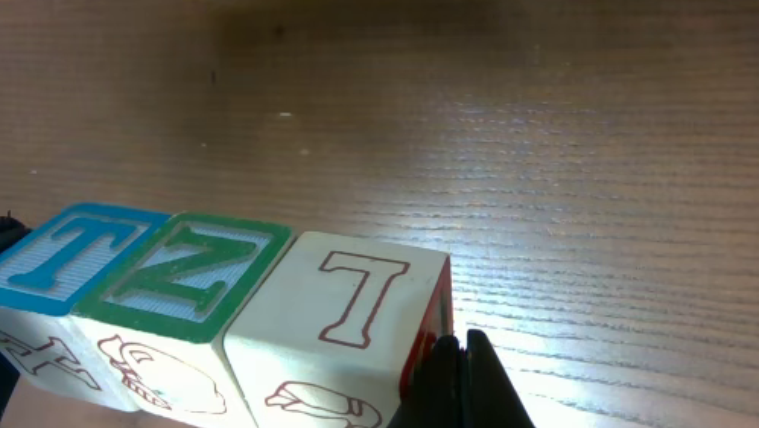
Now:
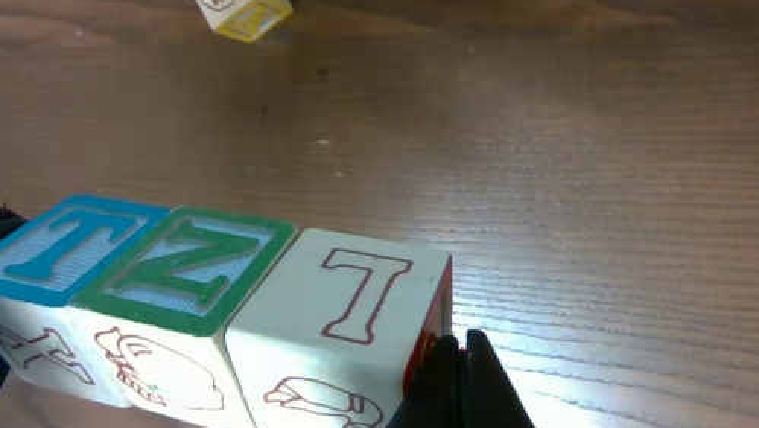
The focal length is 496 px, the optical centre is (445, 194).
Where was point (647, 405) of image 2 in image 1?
[653, 408]
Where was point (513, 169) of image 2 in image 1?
[505, 145]
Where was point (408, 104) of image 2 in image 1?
[381, 69]
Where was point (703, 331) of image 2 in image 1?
[719, 327]
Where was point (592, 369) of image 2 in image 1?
[593, 369]
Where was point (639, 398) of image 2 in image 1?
[645, 400]
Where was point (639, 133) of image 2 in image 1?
[653, 102]
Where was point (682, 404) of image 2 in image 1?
[692, 406]
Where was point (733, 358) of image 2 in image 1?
[752, 357]
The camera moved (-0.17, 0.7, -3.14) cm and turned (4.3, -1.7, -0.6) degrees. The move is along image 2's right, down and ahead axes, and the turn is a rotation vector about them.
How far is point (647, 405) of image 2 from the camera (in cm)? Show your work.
In image 1: (653, 408)
Lens distortion: small
Corrected for the turn = (653, 408) rotated by (-4.3, 1.7, 0.6) degrees = (676, 459)
Parallax in y = 459 - 405 = 54 px
Pixels from centre = 459 - 194 = 265 px
Depth = (focal length · move down - pixels from centre · move ahead) / parallax = (496 · 0.7 - 265 · (-3.14)) / 54 = (347.2 - (-832.1)) / 54 = 1179.3 / 54 = 21.8 cm
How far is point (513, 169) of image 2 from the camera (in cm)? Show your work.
In image 1: (505, 145)
Lens distortion: small
Corrected for the turn = (505, 145) rotated by (-4.3, 1.7, 0.6) degrees = (520, 183)
Parallax in y = 183 - 169 = 14 px
Pixels from centre = 183 - 194 = -11 px
Depth = (focal length · move down - pixels from centre · move ahead) / parallax = (496 · 0.7 - (-11) · (-3.14)) / 14 = (347.2 - 34.54) / 14 = 312.66 / 14 = 22.3 cm
